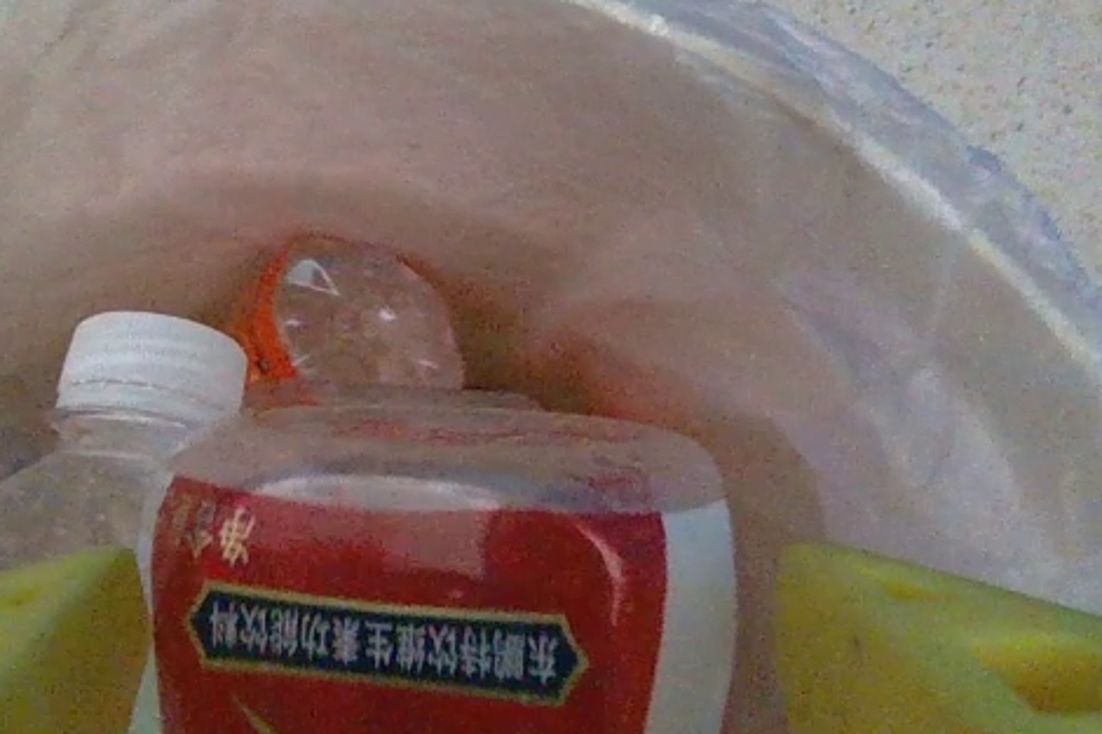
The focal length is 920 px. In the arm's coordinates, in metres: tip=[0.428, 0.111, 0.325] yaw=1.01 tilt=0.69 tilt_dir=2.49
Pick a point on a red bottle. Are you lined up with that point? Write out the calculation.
Red bottle: at (413, 615)
Going straight down, the gripper lands at: (455, 589)
Gap right in the picture ≈ -0.005 m
Gap up in the picture ≈ -0.002 m
Picture right, in the arm's axes = (cos(yaw), sin(yaw)) = (cos(1.01), sin(1.01)) = (0.532, 0.847)
Picture up, in the arm's axes = (-sin(yaw), cos(yaw)) = (-0.847, 0.532)
Move = gap right × picture right + gap up × picture up = -0.005 × (0.532, 0.847) + (-0.002) × (-0.847, 0.532) = (-0.001, -0.005) m
New position = tip + move = (0.428, 0.111) + (-0.001, -0.005) = (0.427, 0.106) m
Length of the move = √((-0.001)² + (-0.005)²) = 0.005 m
Lined up (within 0.02 m)? 0.005 < 0.02, so yes
